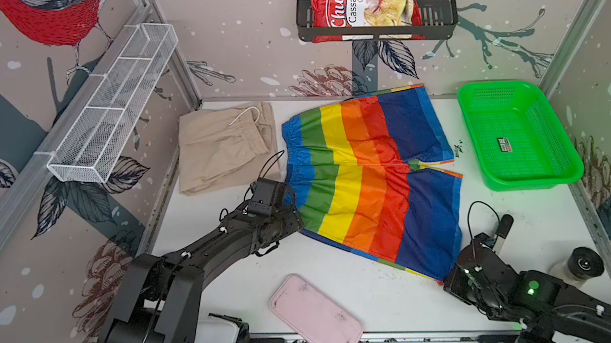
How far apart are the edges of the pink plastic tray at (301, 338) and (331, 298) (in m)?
0.10
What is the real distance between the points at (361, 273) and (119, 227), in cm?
60.2
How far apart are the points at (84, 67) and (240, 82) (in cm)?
49.6
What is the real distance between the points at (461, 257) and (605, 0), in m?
0.82
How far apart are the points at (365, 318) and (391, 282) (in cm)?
10.0
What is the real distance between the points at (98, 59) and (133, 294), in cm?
60.7
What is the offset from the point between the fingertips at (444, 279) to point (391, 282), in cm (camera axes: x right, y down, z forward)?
-12.3, 1.0, 0.6
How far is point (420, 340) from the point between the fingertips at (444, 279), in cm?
14.0
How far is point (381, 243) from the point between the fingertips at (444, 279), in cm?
16.7
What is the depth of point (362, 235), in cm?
90.0
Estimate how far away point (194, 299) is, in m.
0.45
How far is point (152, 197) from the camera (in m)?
1.04
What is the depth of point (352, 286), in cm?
84.8
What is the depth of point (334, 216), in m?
0.94
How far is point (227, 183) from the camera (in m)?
1.00
